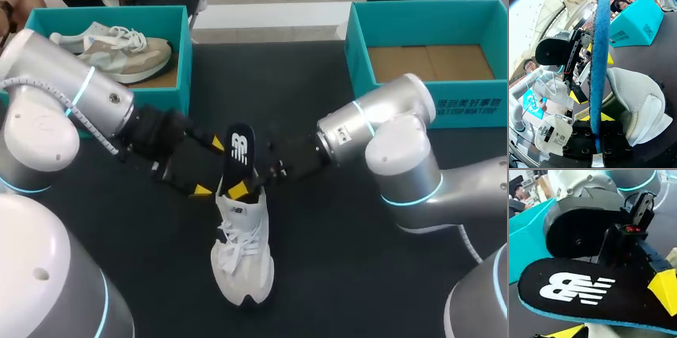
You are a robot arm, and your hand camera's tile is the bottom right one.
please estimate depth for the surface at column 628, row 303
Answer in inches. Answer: approximately 4.9 inches
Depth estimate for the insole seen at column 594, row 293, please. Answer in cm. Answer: approximately 12.7 centimetres
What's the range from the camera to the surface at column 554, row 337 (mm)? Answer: approximately 84 millimetres
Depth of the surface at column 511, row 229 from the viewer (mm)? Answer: approximately 765 millimetres
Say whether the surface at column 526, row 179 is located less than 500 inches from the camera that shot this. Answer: yep
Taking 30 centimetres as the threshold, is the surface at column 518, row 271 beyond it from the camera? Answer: yep
